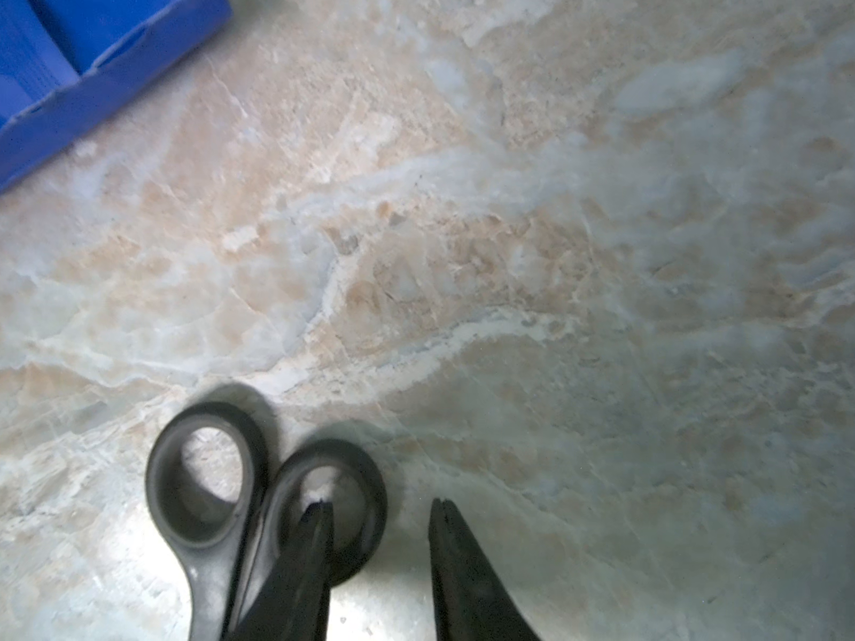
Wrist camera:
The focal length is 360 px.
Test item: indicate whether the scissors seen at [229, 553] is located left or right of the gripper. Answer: Left.
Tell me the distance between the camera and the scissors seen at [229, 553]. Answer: Around 9.4 centimeters.
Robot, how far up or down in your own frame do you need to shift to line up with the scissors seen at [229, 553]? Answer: Down 0.6 centimeters.
